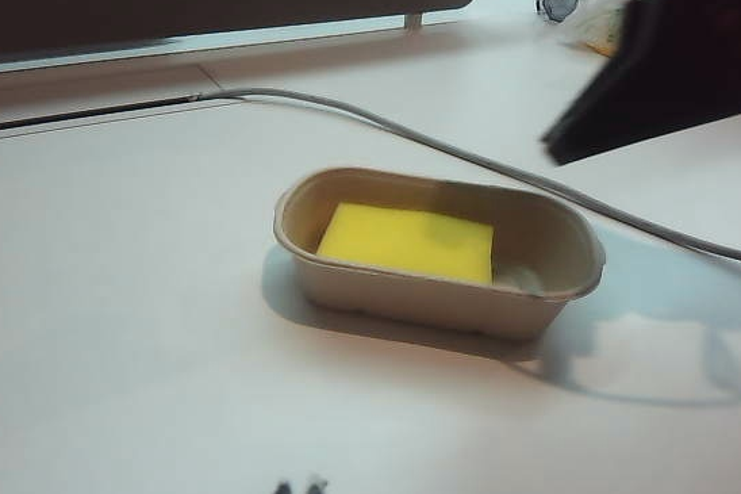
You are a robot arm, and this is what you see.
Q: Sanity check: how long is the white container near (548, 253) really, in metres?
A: 0.179 metres.
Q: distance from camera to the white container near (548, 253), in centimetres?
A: 39.3 centimetres.
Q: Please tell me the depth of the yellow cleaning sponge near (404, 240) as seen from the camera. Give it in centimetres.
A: 37.4 centimetres.
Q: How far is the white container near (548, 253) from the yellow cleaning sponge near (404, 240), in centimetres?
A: 9.5 centimetres.
